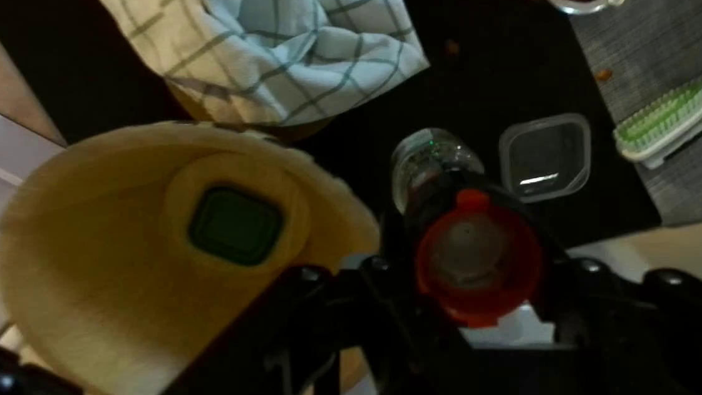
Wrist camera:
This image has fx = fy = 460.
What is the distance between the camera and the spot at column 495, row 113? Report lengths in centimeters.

46.4

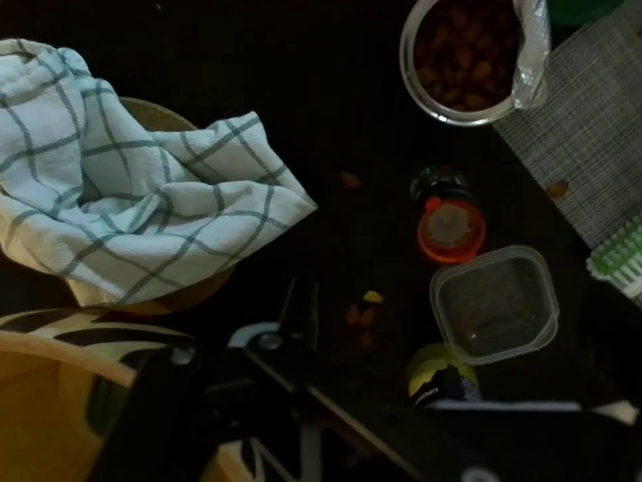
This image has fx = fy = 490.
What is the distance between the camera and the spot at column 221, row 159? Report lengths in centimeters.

35.3

